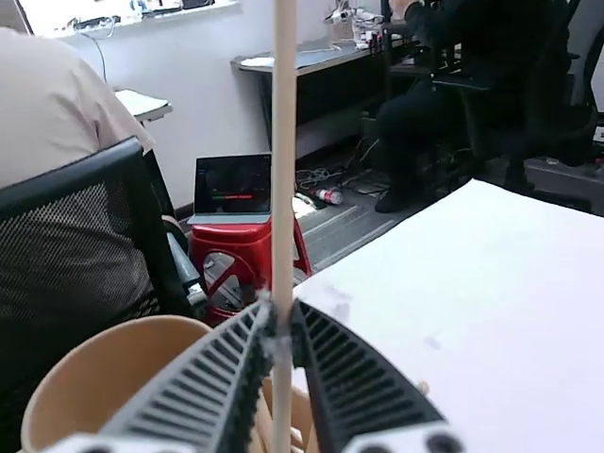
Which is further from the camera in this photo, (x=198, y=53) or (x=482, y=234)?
(x=198, y=53)

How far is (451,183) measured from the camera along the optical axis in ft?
6.147

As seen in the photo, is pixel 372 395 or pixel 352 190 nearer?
pixel 372 395

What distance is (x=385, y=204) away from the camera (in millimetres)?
1893

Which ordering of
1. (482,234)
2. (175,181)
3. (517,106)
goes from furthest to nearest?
(175,181) > (517,106) > (482,234)

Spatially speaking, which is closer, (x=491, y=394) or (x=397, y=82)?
(x=491, y=394)

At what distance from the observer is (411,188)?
6.172 feet

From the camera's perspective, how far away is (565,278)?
414 mm

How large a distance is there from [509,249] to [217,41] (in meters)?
1.715

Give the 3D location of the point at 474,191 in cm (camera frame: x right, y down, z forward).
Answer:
(22.5, -4.0, 53.8)

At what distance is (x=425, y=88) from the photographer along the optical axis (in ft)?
5.284

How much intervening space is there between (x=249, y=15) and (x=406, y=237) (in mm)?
1727

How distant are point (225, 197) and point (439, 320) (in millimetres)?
871

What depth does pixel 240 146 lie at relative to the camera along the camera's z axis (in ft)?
6.998

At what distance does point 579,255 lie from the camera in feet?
1.427

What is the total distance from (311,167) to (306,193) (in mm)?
226

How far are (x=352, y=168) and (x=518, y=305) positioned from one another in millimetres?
1856

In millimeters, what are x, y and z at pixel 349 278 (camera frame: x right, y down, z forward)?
(57, 58, 443)

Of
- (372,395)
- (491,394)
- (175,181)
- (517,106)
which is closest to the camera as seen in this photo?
(372,395)

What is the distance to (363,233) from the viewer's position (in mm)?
1793

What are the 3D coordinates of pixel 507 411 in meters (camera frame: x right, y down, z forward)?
(0.160, 0.142, 0.322)

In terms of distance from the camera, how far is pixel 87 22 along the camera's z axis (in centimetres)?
150.5

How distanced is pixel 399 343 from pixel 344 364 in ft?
0.977
